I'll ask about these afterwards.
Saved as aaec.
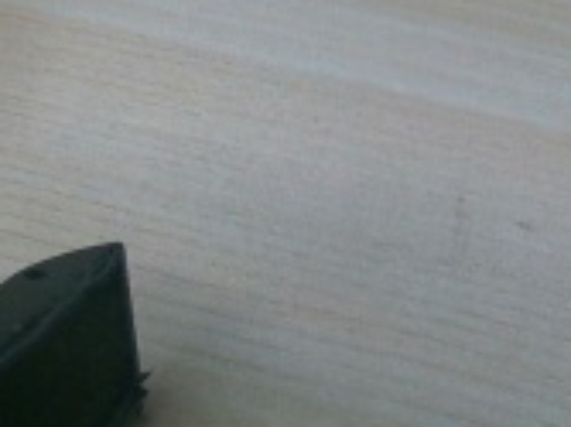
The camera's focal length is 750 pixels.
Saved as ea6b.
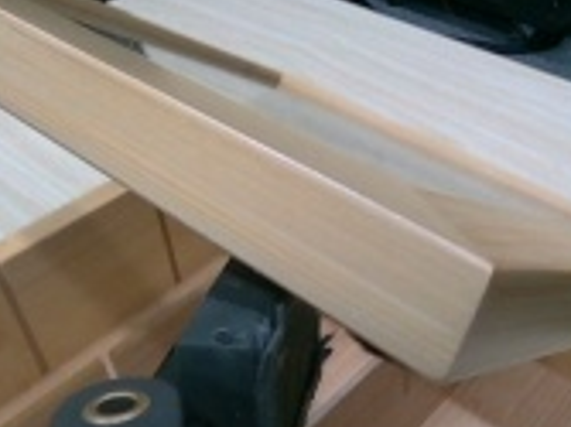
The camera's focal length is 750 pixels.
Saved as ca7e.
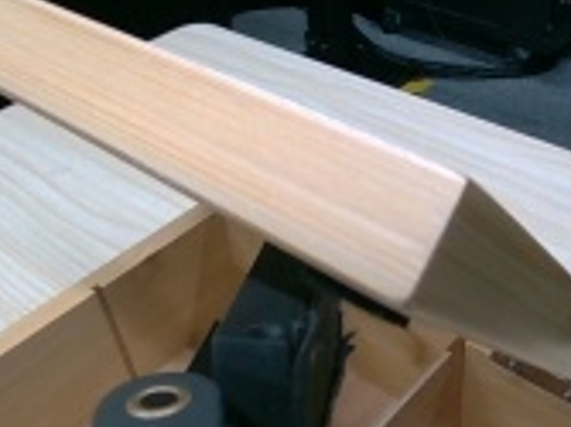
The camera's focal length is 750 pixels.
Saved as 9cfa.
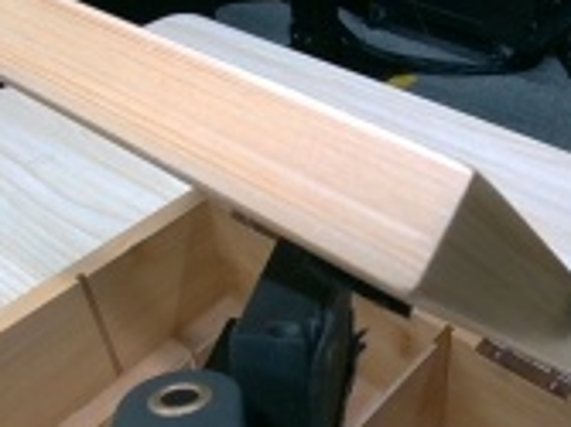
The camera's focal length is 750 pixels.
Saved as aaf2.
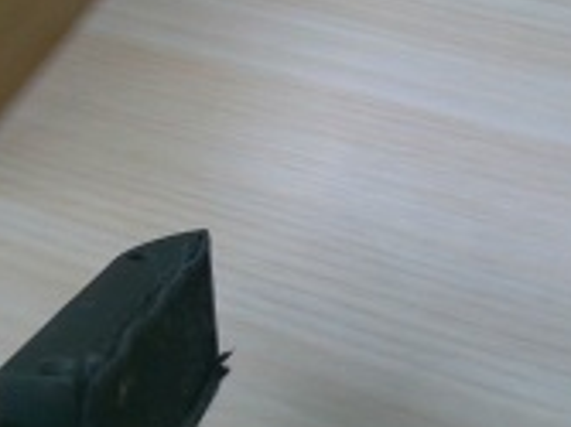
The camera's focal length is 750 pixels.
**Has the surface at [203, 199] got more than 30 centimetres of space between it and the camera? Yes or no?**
No

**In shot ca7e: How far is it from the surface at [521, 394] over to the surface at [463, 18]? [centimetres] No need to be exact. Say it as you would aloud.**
One hundred sixty-eight centimetres

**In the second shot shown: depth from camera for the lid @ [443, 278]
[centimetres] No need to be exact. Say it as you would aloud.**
Seven centimetres

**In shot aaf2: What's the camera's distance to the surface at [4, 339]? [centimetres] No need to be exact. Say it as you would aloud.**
Fourteen centimetres

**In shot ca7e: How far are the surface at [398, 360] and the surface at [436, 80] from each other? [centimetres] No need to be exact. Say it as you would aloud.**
One hundred fifty-five centimetres

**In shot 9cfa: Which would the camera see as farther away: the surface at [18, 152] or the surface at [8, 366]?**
The surface at [18, 152]

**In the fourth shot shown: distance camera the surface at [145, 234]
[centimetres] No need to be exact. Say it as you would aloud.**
Thirty-four centimetres

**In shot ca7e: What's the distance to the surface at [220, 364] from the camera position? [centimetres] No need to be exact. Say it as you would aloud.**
Seven centimetres

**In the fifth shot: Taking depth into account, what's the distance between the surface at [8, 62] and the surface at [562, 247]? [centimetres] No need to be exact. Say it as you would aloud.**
Twelve centimetres

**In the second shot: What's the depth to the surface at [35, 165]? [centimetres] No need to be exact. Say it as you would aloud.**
Forty-seven centimetres

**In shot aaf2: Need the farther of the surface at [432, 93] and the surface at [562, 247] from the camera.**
The surface at [432, 93]

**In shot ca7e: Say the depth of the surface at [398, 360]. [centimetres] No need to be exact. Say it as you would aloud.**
Thirty-three centimetres

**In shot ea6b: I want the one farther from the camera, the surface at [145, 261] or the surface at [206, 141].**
The surface at [145, 261]

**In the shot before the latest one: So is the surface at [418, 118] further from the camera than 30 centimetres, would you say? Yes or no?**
Yes

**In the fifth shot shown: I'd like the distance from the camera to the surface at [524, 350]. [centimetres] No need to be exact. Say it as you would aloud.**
Twelve centimetres

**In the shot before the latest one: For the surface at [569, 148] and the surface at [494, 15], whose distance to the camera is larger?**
The surface at [494, 15]

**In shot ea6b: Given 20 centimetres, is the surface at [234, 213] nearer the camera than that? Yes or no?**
Yes

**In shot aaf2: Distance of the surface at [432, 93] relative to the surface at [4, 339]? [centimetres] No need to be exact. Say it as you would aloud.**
Nine centimetres

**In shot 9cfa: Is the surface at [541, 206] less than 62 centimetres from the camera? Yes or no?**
Yes

